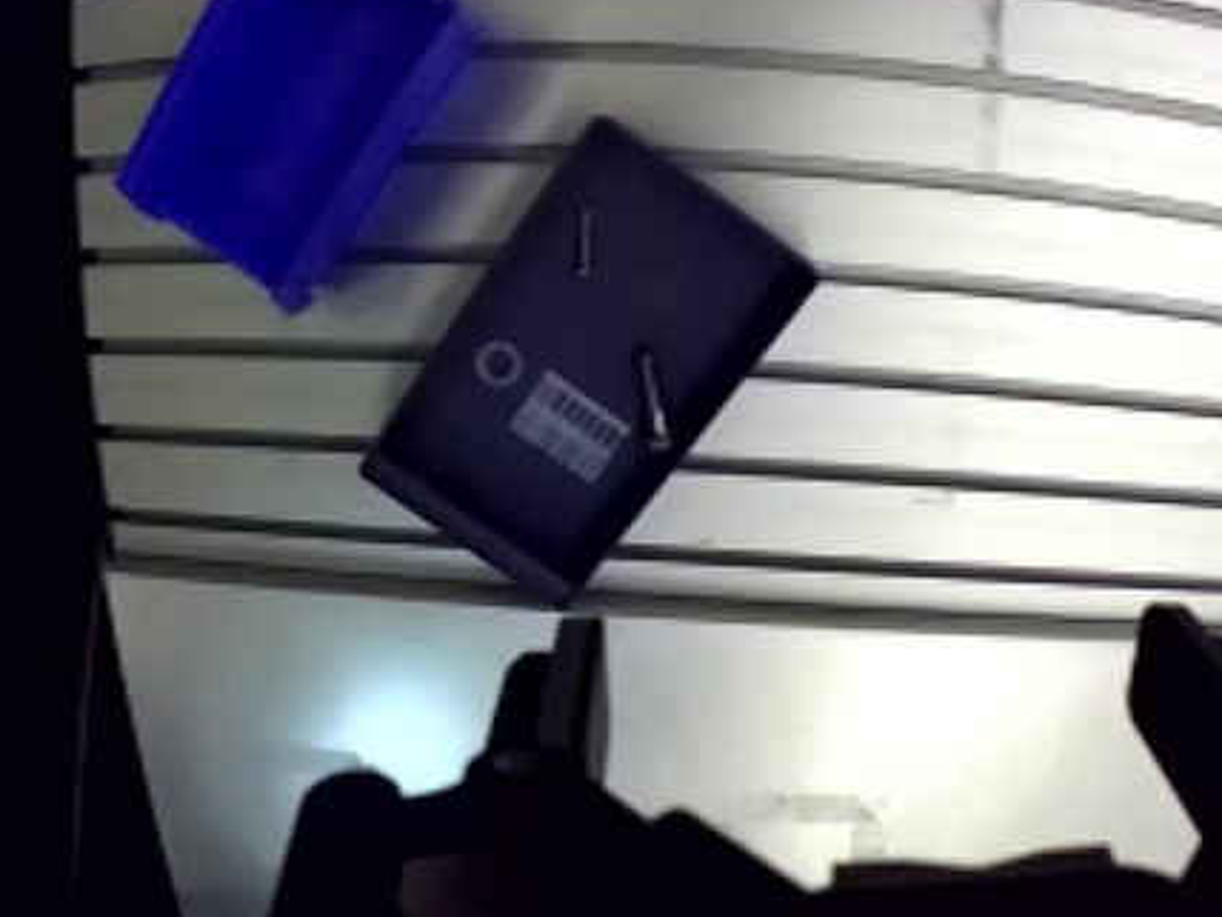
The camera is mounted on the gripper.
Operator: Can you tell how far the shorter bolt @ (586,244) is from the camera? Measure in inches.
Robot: Around 19.7 inches.
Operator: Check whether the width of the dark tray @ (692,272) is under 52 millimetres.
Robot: No
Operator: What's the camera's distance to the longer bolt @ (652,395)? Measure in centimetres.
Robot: Around 52.0 centimetres.
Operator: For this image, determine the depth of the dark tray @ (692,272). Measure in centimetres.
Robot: Approximately 50.8 centimetres.
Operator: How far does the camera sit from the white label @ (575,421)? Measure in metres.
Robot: Roughly 0.535 metres from the viewpoint.
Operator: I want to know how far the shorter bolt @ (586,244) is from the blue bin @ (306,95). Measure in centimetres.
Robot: Roughly 16.0 centimetres in a straight line.
